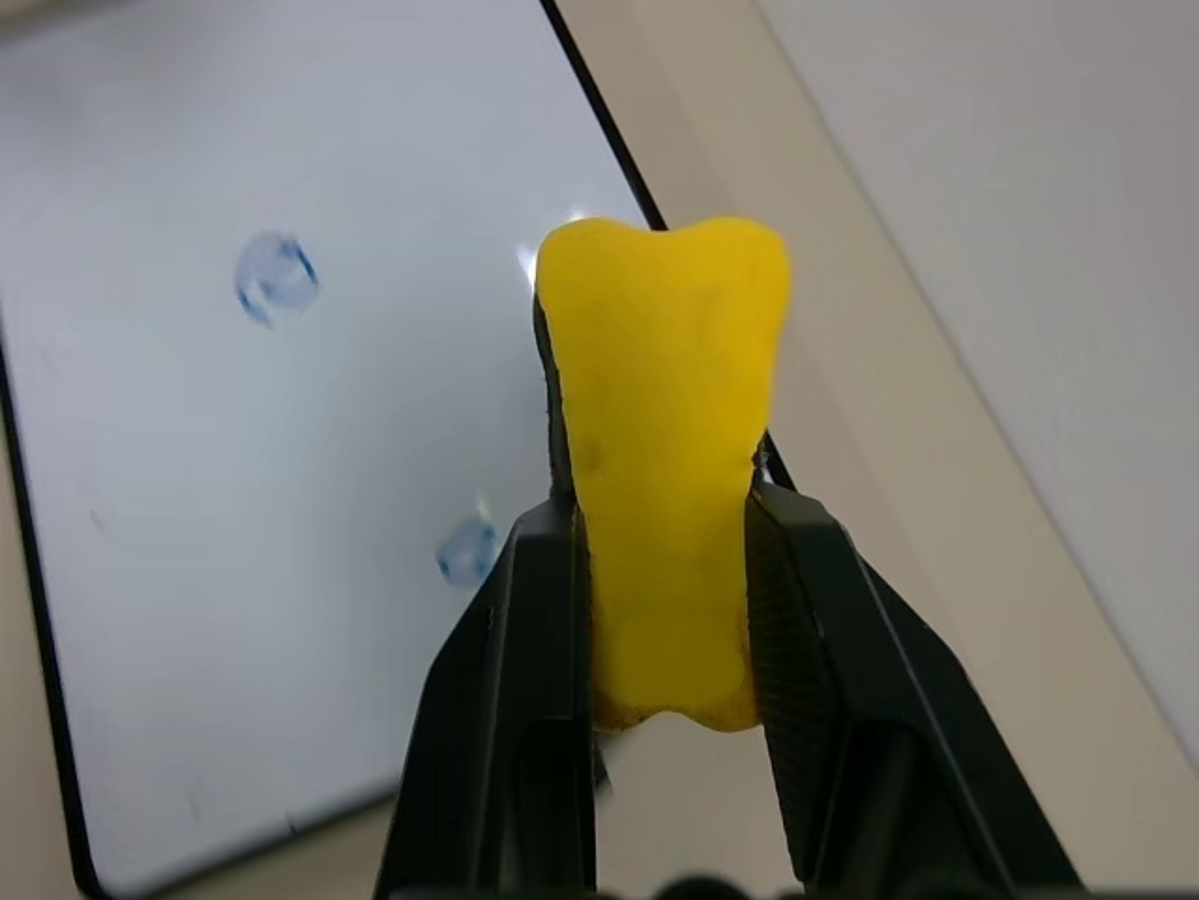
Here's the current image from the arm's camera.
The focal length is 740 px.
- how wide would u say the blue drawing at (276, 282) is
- 2.2 cm
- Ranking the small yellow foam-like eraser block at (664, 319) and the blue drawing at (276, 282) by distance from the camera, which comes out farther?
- The blue drawing
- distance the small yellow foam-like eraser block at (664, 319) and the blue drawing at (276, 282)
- 15.2 cm
